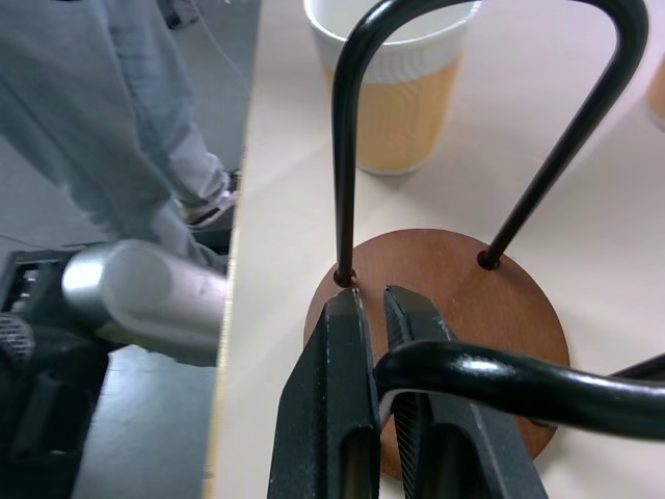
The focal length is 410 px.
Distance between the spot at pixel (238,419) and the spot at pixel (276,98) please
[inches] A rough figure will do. 8
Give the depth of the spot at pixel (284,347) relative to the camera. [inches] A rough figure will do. 7
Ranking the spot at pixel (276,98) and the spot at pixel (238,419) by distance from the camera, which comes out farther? spot at pixel (276,98)
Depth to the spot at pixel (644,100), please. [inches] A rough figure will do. 10
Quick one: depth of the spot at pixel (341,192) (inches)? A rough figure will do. 4
